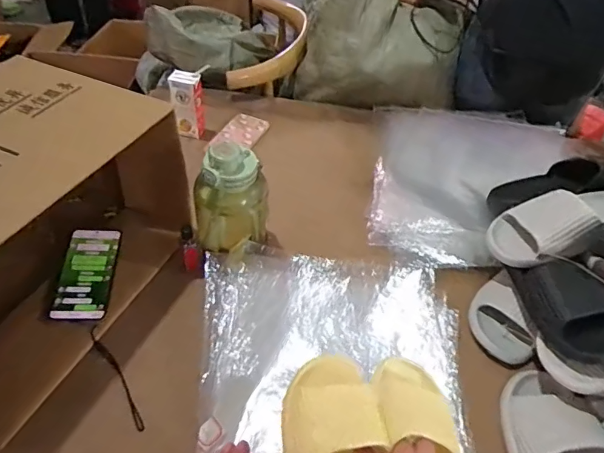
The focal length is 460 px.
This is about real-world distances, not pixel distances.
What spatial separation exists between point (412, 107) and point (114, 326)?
0.803 meters

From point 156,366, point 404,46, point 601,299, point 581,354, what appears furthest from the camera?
point 404,46

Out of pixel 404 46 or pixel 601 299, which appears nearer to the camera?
pixel 601 299

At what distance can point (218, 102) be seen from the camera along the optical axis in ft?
3.418

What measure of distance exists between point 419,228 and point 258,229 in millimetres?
274

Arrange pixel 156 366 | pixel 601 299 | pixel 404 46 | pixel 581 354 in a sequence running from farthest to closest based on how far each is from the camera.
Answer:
pixel 404 46
pixel 156 366
pixel 601 299
pixel 581 354

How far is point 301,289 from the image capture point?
68.6 centimetres

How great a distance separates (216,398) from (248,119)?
0.642m

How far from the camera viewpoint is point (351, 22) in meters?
1.024

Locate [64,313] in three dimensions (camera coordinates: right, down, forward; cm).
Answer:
(-32.8, 12.0, 63.6)

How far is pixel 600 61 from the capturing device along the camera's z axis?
1020 millimetres

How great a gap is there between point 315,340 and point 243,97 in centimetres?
64.9

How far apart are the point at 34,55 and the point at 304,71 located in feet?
3.175

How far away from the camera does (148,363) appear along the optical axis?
0.667 metres

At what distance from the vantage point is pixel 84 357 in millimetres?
616

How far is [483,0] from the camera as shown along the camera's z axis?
1.071 m

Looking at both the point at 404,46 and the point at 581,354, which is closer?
the point at 581,354

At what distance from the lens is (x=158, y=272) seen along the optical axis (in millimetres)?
719

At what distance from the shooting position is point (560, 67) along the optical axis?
3.322 ft

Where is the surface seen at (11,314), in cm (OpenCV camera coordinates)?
(-39.5, 12.0, 62.6)

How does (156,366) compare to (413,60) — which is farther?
(413,60)

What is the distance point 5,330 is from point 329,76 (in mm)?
820

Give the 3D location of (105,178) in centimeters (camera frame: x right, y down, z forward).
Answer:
(-34.9, -8.5, 81.8)
